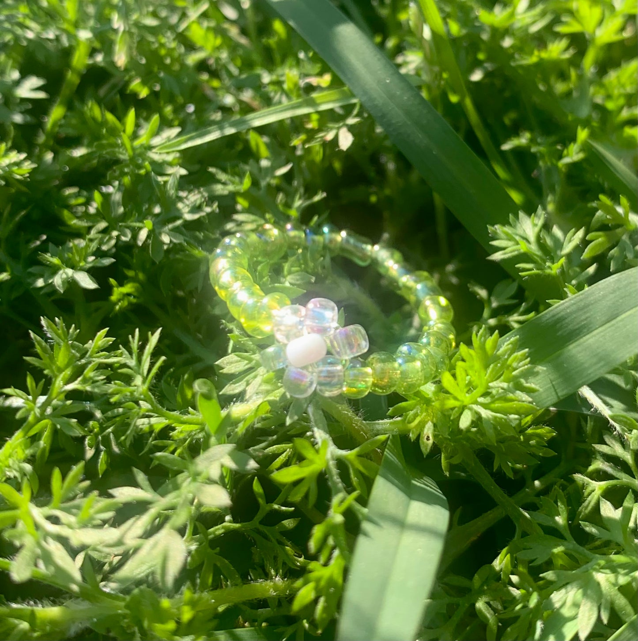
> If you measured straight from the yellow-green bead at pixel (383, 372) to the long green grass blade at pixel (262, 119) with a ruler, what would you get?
2.8 centimetres.
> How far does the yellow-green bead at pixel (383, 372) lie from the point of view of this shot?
6.4 centimetres.
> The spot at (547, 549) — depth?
5.9 centimetres.
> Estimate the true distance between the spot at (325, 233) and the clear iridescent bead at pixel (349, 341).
1.7 centimetres.
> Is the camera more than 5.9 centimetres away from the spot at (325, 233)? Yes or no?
Yes.
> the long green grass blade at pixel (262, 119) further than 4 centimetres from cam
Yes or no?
Yes.
